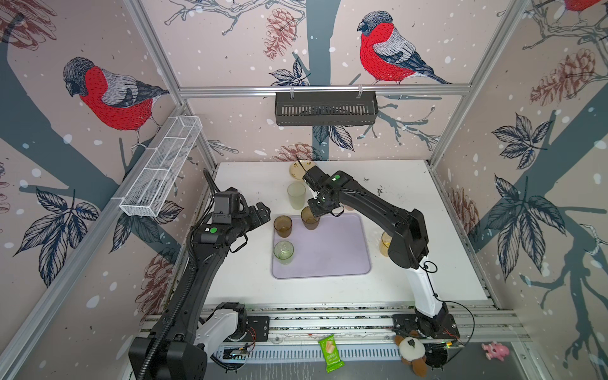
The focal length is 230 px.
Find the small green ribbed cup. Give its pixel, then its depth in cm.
(283, 250), 90.7 cm
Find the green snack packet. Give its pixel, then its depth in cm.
(329, 346), 70.1 cm
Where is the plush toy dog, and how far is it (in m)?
(412, 351), 0.680 m
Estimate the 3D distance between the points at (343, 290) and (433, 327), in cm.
29.2
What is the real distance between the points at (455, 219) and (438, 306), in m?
0.56
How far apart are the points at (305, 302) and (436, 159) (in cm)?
96.4
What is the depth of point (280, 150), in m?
1.21
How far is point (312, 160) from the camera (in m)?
1.25
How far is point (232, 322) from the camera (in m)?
0.61
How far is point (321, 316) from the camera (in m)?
0.78
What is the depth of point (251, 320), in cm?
78.4
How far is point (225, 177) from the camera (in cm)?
119.7
